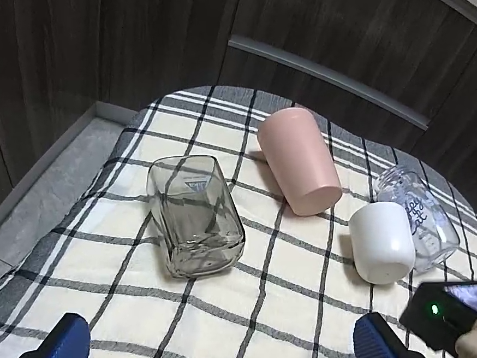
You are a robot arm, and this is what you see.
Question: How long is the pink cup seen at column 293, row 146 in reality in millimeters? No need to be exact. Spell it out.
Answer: One hundred twenty-one millimetres

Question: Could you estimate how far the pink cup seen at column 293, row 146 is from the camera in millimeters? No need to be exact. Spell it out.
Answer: Three hundred forty-four millimetres

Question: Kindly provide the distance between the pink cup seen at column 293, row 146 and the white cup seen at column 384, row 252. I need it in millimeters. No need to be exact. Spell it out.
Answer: One hundred forty-four millimetres

